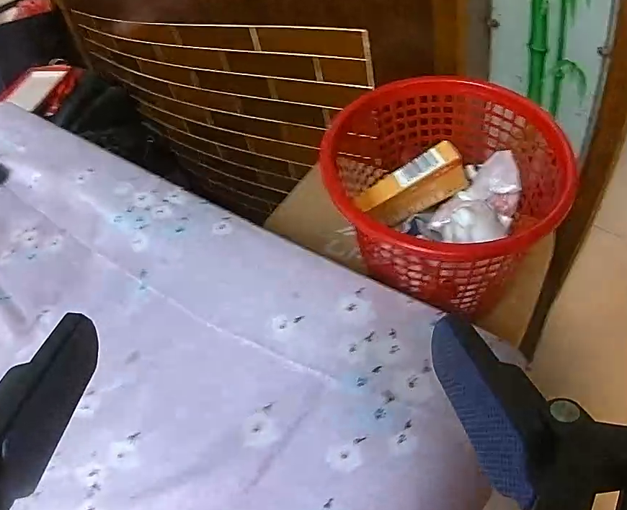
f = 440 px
1. Estimate the camera's range to the spot at pixel [419, 438].
a: 9.4 inches
b: 18.2 inches
c: 35.3 inches
d: 4.9 inches
a
2. Has the spot at pixel [620, 259] got more than 80 inches of space between it and the camera?
a: No
b: Yes
a
3. Based on this photo, what's the distance between the spot at pixel [346, 377] and the spot at pixel [260, 170]?
a: 30.8 inches
b: 62.6 inches
c: 15.2 inches
d: 7.5 inches
a
4. Does the spot at pixel [296, 418] sit beyond the 23 inches mark from the camera?
a: No
b: Yes
a
